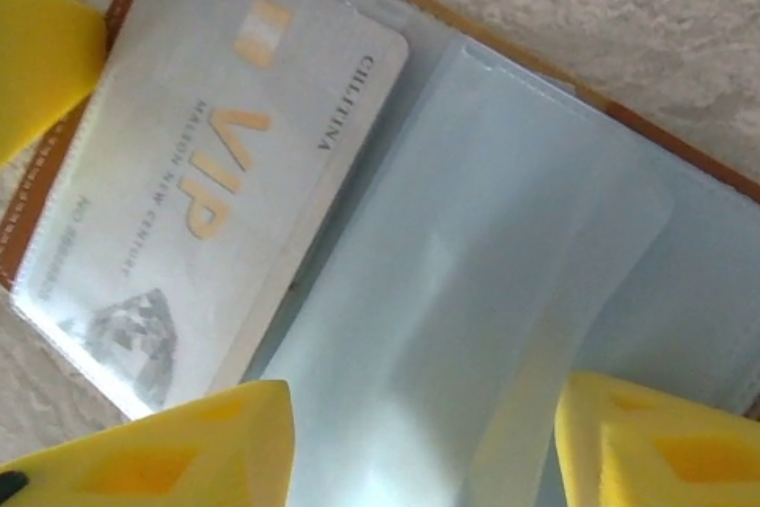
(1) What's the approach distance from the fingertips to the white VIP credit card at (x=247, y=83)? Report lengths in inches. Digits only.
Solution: 1.8
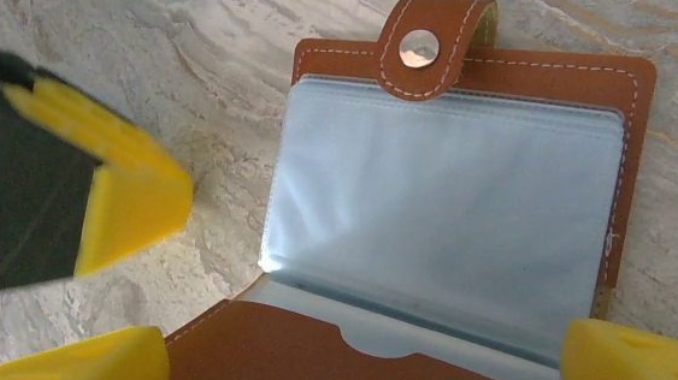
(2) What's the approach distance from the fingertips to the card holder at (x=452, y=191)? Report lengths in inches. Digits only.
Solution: 1.7
